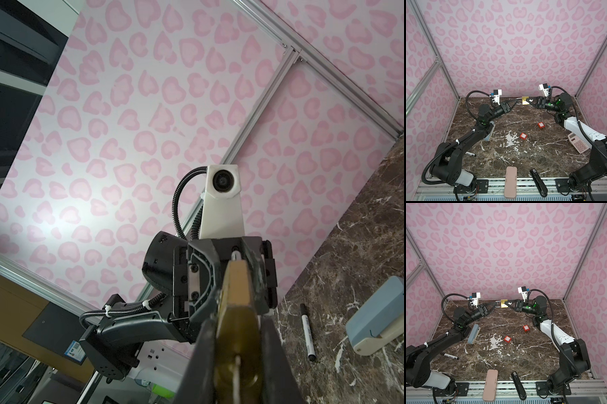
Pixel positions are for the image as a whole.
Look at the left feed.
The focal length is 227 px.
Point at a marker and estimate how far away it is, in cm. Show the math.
Position in the image: (307, 332)
Opposite edges: (302, 303), (313, 361)
Size in pixels = √((313 - 302)² + (361 - 303)²) = 59 px
Physical size ≈ 13.8 cm
Distance = focal length × physical size / size in pixels = 227 × 13.8 / 59 = 53.1 cm
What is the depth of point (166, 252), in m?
0.29
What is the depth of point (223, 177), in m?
0.24
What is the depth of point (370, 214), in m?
0.60
